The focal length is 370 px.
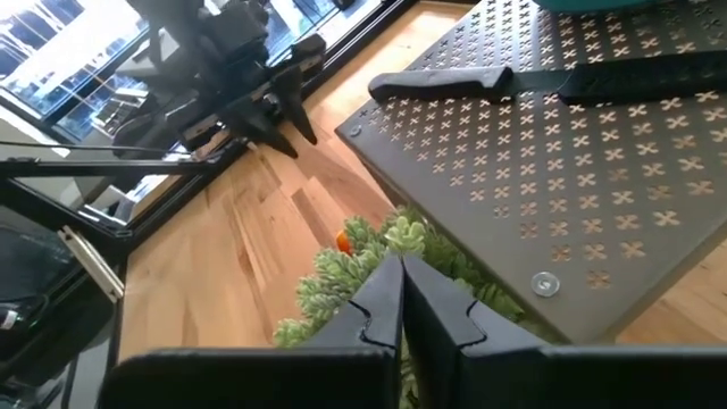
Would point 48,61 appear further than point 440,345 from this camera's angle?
Yes

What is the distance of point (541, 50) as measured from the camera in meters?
0.212

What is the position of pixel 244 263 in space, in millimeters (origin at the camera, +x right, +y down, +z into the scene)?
(-163, 75, 474)

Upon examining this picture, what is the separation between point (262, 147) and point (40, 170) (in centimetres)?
33.0

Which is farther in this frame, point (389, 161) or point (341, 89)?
point (341, 89)

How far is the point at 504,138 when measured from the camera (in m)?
0.186

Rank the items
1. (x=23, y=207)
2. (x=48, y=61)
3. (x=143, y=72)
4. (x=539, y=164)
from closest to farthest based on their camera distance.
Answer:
(x=539, y=164), (x=23, y=207), (x=143, y=72), (x=48, y=61)

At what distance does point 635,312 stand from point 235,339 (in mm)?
381

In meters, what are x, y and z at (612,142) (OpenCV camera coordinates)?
(0.102, -0.026, 0.154)

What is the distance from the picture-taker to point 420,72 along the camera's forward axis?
244 millimetres

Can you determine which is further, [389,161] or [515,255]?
[389,161]

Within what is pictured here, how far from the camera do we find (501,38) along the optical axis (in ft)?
0.788

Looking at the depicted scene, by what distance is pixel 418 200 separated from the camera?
0.191 metres

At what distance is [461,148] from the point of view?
7.81 inches

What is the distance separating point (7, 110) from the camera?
2.734m

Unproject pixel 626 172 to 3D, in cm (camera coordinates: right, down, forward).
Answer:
(10.0, -1.3, 14.3)

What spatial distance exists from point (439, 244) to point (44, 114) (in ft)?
12.750

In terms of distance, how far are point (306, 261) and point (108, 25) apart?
11.443 ft

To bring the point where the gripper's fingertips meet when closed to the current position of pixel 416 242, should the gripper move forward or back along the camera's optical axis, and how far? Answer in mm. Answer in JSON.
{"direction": "forward", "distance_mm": 59}

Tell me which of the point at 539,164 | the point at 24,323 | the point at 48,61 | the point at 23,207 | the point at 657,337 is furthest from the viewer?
the point at 48,61

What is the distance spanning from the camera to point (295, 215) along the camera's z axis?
1.571ft

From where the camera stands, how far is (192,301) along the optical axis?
48.1cm

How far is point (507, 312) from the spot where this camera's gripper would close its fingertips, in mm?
76

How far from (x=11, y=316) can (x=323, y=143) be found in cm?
65.6

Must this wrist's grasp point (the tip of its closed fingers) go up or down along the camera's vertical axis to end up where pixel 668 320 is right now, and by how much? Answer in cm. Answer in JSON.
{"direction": "down", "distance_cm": 5.1}

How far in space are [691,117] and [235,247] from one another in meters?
0.488

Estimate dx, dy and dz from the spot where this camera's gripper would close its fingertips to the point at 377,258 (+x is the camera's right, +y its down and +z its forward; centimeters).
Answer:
(-0.7, 0.9, 7.9)
